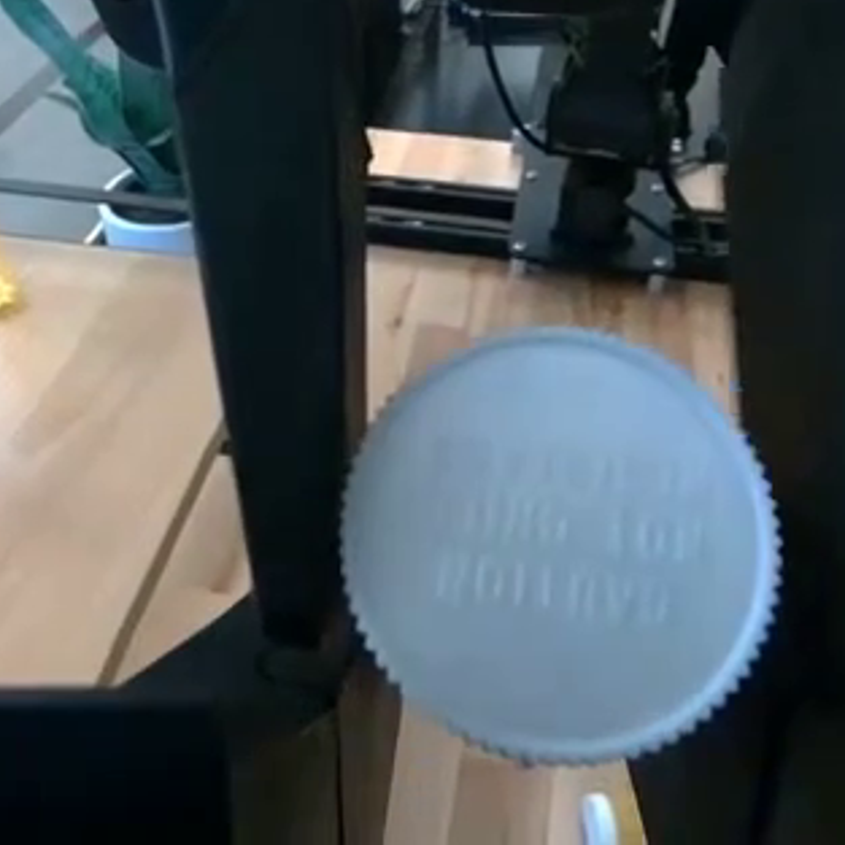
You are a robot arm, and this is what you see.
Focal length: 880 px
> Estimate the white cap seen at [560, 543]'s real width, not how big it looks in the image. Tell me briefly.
My estimate is 1.2 inches.
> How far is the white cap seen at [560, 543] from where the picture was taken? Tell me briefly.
The white cap seen at [560, 543] sits about 2.4 inches away.
